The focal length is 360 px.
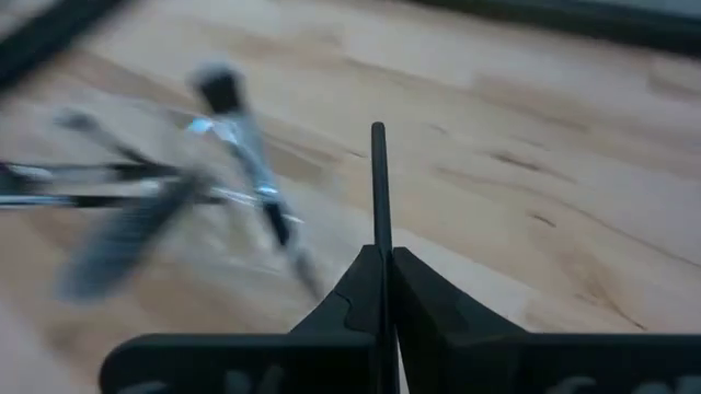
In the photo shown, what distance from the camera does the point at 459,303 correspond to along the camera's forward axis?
6.9 cm

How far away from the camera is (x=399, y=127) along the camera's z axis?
26.8 centimetres

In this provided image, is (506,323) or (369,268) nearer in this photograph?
(506,323)

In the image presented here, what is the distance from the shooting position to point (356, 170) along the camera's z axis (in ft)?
0.83

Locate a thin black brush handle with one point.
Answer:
(378, 197)

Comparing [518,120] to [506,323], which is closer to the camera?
[506,323]

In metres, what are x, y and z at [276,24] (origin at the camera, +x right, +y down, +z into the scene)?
(-0.076, -0.177, 0.359)

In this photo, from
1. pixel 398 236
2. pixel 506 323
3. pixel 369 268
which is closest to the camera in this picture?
pixel 506 323

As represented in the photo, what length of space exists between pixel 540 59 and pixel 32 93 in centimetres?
48.4

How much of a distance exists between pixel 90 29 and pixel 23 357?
362 millimetres

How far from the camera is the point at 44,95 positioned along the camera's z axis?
355mm

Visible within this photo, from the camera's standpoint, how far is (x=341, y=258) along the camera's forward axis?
0.727 ft

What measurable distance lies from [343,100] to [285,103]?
0.163 feet

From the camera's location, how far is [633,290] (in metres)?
0.19

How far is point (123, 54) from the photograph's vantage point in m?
0.37

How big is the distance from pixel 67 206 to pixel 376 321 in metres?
0.31

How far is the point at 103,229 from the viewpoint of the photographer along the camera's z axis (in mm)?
259

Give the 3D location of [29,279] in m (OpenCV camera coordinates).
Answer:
(-0.226, 0.057, 0.247)
